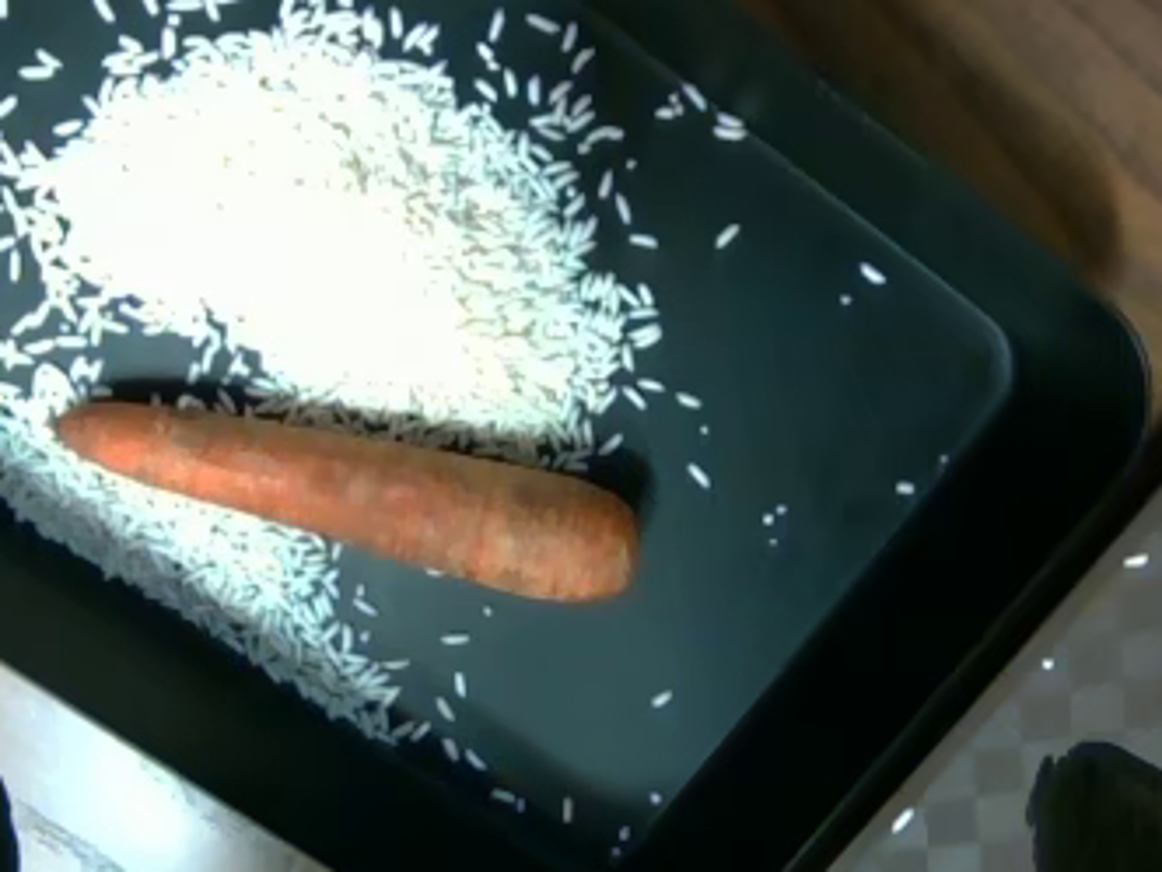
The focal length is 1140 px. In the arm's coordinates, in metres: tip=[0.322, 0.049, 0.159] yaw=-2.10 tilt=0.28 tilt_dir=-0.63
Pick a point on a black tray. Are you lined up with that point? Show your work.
Black tray: pixel (824, 628)
Spot straight below the gripper: (492, 427)
Gap right in the picture ≈ 0.078 m
Gap up in the picture ≈ -0.047 m
Picture right, in the arm's axes = (cos(yaw), sin(yaw)) = (cos(-2.10), sin(-2.10)) = (-0.505, -0.863)
Picture up, in the arm's axes = (-sin(yaw), cos(yaw)) = (0.863, -0.505)
Move = gap right · picture right + gap up · picture up = 0.078 · (-0.505, -0.863) + (-0.047) · (0.863, -0.505) = (-0.080, -0.044) m
Goal = tip + move = (0.322, 0.049) + (-0.080, -0.044) = (0.242, 0.005) m
Length of the move = √((-0.080)² + (-0.044)²) = 0.091 m
Lined up (within 0.02 m)? 0.091 ≥ 0.02, so no
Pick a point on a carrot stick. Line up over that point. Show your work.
Carrot stick: pixel (519, 530)
Spot straight below the gripper: (492, 427)
Gap right in the picture ≈ 0.006 m
Gap up in the picture ≈ -0.018 m
Picture right, in the arm's axes = (cos(yaw), sin(yaw)) = (cos(-2.10), sin(-2.10)) = (-0.505, -0.863)
Picture up, in the arm's axes = (-sin(yaw), cos(yaw)) = (0.863, -0.505)
Move = gap right · picture right + gap up · picture up = 0.006 · (-0.505, -0.863) + (-0.018) · (0.863, -0.505) = (-0.019, 0.004) m
Goal = tip + move = (0.322, 0.049) + (-0.019, 0.004) = (0.303, 0.053) m
Length of the move = √((-0.019)² + 0.004²) = 0.019 m
Lined up already (within 0.02 m)? 0.019 < 0.02, so yes
